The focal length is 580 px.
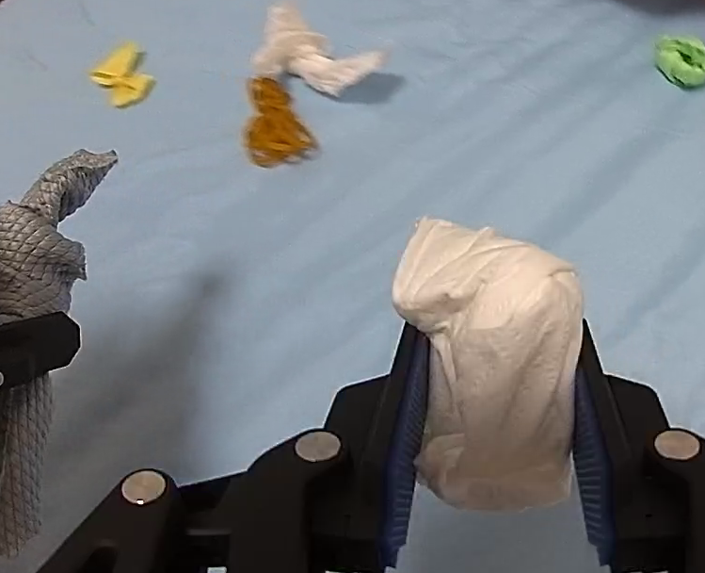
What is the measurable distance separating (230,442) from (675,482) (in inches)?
8.82

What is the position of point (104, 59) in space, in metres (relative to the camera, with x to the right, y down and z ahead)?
(-0.230, -0.184, 0.455)

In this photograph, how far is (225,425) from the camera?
269 mm

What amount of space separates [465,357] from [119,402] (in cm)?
23.0

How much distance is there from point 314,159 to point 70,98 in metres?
0.246

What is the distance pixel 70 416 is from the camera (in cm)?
28.2

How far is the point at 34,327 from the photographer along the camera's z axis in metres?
0.166

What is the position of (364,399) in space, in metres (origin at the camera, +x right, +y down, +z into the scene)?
(0.002, 0.020, 0.101)

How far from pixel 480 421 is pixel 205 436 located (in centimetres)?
18.9

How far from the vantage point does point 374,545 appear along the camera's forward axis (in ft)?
0.243

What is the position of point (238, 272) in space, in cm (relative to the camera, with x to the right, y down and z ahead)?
(-6.2, -0.6, 31.3)

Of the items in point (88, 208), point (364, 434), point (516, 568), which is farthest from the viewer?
point (88, 208)

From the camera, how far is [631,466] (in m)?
0.076

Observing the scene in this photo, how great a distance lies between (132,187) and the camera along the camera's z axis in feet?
1.186

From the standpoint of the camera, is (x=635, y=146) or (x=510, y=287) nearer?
(x=510, y=287)

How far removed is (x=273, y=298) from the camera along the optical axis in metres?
0.302

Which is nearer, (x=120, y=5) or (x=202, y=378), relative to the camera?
(x=202, y=378)

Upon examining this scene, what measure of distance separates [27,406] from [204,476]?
0.106m

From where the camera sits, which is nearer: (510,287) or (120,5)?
(510,287)

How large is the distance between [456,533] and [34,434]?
165mm

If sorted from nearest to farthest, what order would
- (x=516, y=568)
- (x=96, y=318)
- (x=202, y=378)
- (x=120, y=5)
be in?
1. (x=516, y=568)
2. (x=202, y=378)
3. (x=96, y=318)
4. (x=120, y=5)

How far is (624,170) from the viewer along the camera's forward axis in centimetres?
30.9

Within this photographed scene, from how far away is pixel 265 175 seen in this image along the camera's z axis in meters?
0.347
